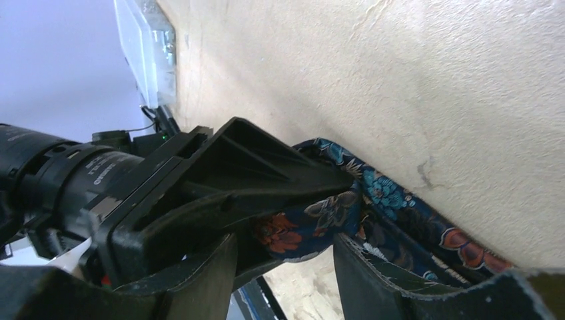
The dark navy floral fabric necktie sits 6 cm from the gripper's fingertips.
